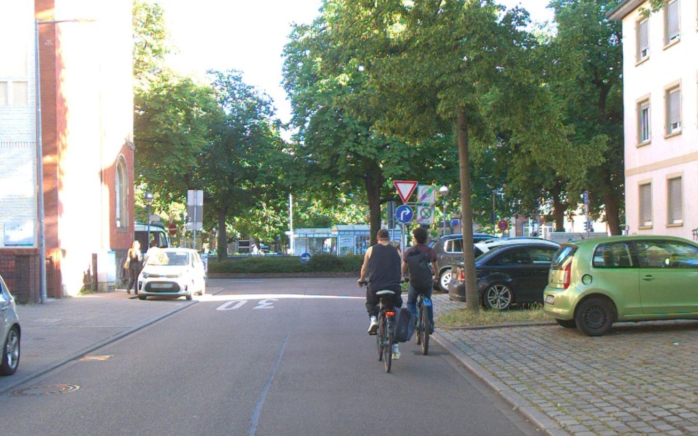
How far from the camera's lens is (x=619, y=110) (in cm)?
4092

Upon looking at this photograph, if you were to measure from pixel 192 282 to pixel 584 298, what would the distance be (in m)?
14.6

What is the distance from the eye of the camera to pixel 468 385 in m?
9.76

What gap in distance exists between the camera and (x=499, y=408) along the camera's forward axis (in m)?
8.45

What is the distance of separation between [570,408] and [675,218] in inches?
978

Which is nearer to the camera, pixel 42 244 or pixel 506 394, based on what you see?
pixel 506 394

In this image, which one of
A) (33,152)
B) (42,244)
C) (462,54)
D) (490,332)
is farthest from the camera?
(33,152)

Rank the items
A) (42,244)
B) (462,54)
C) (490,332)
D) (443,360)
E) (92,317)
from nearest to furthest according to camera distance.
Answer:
(443,360) < (490,332) < (462,54) < (92,317) < (42,244)

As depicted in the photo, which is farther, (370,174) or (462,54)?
(370,174)

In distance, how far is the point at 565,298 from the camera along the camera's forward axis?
13438 millimetres

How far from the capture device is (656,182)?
3194 cm

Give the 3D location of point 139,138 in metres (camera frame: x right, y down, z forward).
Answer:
(-9.44, -3.40, 38.85)

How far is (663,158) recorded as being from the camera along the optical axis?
31.4 metres

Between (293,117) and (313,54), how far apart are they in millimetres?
32207

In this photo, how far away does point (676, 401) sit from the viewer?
791 centimetres

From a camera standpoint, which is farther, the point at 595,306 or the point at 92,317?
the point at 92,317

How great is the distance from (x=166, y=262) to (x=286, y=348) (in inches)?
550

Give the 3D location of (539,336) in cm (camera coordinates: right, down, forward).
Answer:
(299, 177, 1354)

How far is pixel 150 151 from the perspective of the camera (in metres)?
39.9

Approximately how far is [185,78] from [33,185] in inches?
498

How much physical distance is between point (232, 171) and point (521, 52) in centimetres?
3222

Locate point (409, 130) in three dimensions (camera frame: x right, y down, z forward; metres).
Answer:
(1.22, -1.69, 17.50)

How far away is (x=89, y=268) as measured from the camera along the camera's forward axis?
27729 mm
